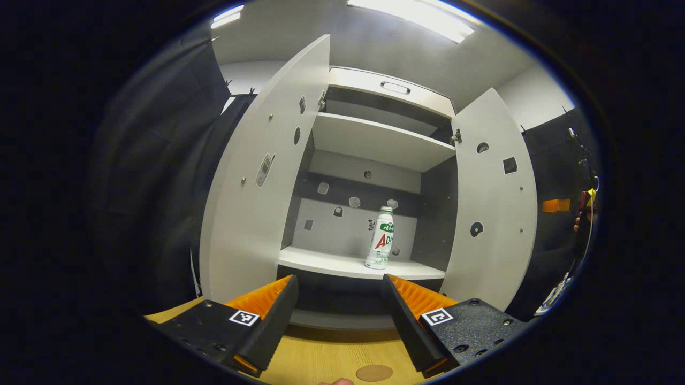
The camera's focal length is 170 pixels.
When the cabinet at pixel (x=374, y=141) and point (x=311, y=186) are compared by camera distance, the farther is point (x=311, y=186).
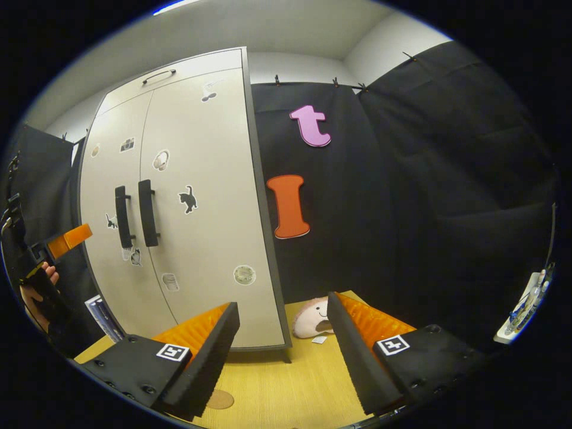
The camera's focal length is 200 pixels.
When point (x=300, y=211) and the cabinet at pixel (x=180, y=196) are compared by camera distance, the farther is point (x=300, y=211).
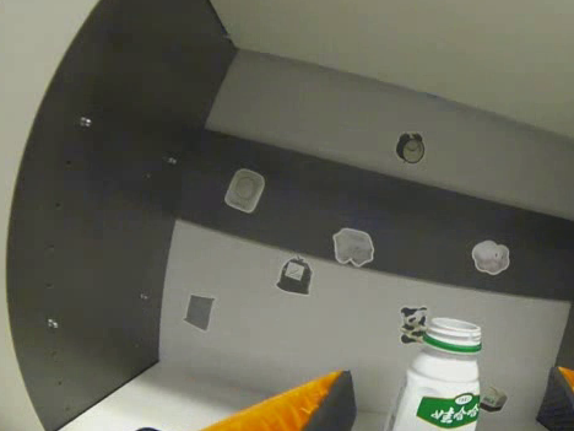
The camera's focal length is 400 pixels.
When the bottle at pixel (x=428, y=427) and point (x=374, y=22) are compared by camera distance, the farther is point (x=374, y=22).
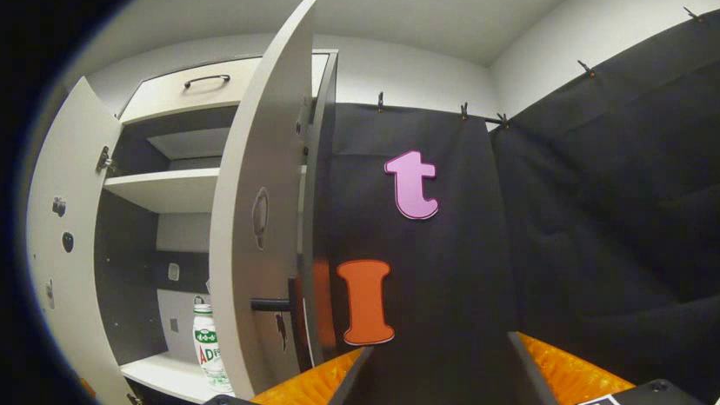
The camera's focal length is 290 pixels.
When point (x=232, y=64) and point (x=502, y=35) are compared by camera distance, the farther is point (x=502, y=35).
